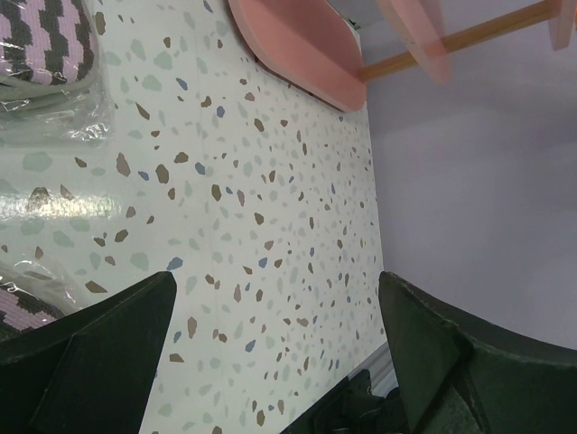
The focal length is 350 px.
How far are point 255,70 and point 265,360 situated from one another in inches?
15.11

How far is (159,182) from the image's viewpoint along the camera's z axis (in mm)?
342

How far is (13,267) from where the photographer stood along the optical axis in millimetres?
241

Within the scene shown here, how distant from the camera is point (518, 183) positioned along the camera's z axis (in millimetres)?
677

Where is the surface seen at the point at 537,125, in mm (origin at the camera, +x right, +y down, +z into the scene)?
(476, -175, 658)

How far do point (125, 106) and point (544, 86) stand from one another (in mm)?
728

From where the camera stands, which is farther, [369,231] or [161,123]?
[369,231]

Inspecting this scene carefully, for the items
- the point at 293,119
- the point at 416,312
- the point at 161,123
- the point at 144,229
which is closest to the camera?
the point at 416,312

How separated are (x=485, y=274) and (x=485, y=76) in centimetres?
40.5

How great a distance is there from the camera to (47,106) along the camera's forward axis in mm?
254

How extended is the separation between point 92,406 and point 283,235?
1.358 feet

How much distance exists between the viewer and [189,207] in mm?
368

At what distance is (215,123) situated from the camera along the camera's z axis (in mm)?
412

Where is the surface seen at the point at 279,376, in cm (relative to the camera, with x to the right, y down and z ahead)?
(-1.2, 20.9, 45.7)

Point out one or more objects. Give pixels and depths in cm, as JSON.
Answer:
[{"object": "zigzag pack", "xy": [50, 36], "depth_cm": 22.2}]

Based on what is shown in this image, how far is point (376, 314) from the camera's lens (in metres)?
0.729

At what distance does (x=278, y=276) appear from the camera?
0.478 m

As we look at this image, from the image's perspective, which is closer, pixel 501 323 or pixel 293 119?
pixel 293 119
